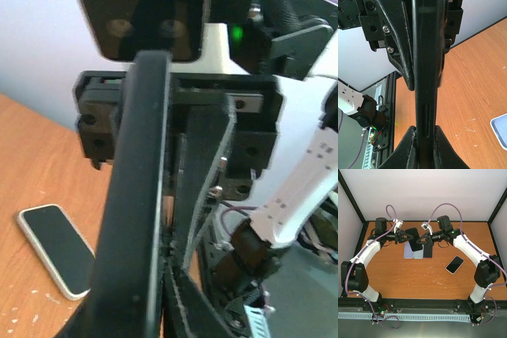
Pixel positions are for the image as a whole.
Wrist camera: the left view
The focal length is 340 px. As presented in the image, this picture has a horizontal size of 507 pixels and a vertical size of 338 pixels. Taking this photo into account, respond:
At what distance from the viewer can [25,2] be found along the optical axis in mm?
666

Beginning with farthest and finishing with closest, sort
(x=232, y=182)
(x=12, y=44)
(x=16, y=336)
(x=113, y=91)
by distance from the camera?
(x=12, y=44) → (x=16, y=336) → (x=232, y=182) → (x=113, y=91)

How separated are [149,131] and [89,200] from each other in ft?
1.811

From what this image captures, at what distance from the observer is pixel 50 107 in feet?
2.540

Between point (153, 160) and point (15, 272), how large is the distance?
41.1 cm

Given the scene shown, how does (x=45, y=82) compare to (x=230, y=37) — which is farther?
(x=45, y=82)

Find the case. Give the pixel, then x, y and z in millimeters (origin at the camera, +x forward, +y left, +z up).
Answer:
(61, 248), at (467, 151, -112)

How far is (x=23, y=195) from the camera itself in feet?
1.706

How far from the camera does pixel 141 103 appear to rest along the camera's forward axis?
0.267ft

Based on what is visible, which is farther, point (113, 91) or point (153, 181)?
point (113, 91)

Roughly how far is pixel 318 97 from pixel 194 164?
2.433ft

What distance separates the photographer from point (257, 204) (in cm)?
92.9

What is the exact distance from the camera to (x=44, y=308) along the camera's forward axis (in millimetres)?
398

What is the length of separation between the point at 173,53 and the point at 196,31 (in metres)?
0.014

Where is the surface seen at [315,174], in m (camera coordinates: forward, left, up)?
(0.483, -0.199, -0.007)

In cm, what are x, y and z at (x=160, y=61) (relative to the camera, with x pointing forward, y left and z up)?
(9.2, 0.2, 2.9)

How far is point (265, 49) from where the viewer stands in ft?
0.746

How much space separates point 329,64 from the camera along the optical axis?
29.6cm
